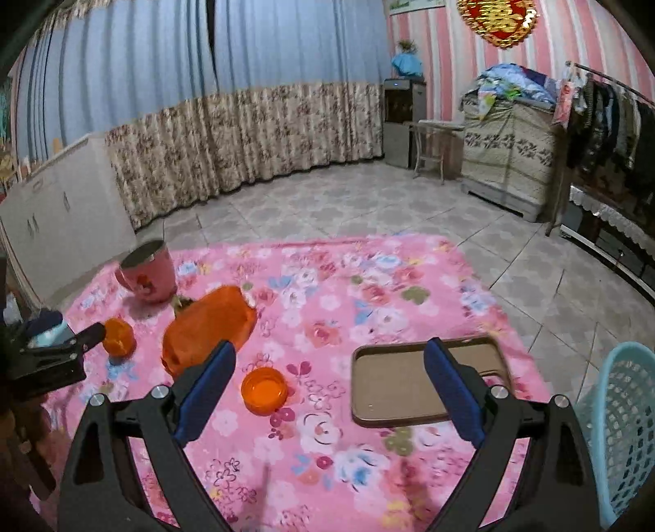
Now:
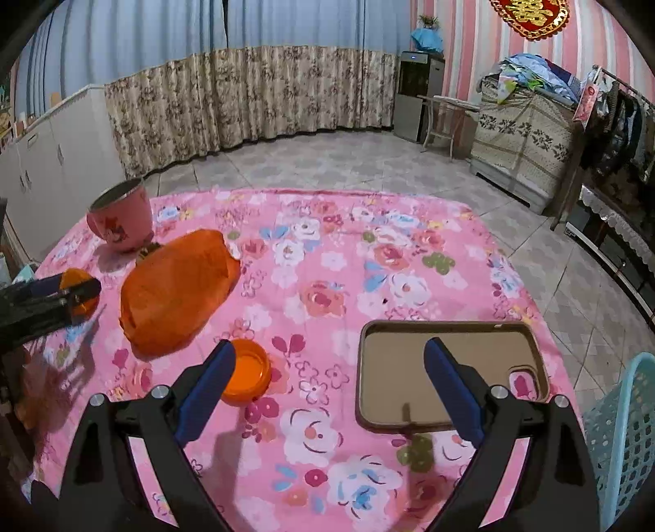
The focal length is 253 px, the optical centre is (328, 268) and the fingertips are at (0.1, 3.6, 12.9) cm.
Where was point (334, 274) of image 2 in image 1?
[331, 313]
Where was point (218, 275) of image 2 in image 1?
[240, 320]
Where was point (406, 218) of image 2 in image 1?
[389, 259]
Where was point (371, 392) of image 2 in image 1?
[361, 398]
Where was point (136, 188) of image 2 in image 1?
[160, 249]
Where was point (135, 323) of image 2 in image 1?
[179, 361]
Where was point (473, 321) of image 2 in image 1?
[444, 340]
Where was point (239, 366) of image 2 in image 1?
[262, 386]
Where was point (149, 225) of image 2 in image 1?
[173, 280]
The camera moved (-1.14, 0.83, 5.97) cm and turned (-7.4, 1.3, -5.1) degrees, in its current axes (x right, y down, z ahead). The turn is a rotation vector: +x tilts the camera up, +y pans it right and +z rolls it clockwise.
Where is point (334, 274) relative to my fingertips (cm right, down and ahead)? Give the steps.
In image 1: (331, 313)
Lens distortion: too large to triangulate
Estimated depth ~ 21.4 cm
Right of the camera = (x - centre x) * depth / focal length = (334 - 328) * 21.4 / 253 = 0.5 cm
Down from the camera = (y - centre y) * depth / focal length = (274 - 268) * 21.4 / 253 = 0.5 cm
Offset = (right, down, depth) - fingertips = (0.5, 0.5, 21.4) - (0.1, 3.6, 12.9) = (0.4, -3.1, 8.5) cm
Between the fingers? no
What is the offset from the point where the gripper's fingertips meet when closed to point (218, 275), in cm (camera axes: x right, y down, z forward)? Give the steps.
In image 1: (240, 320)
Lens distortion: small
Corrected for the turn = (240, 320) rotated by (7.4, -1.3, 5.1) degrees = (232, 279)
Parallax in x = 232 - 218 = 14 px
Pixels from centre = 232 - 328 = -96 px
Depth = (focal length * move right - pixels from centre * move ahead) / parallax = (253 * (-1.14) - (-96) * 5.97) / 14 = (-288.42 - (-573.12)) / 14 = 284.7 / 14 = 20.3 cm
Right of the camera ~ -9.5 cm
Down from the camera ~ 0.6 cm
Offset = (right, down, depth) - fingertips = (-9.5, 0.6, 20.3) - (0.1, 3.6, 12.9) = (-9.6, -3.0, 7.4) cm
Between the fingers? no
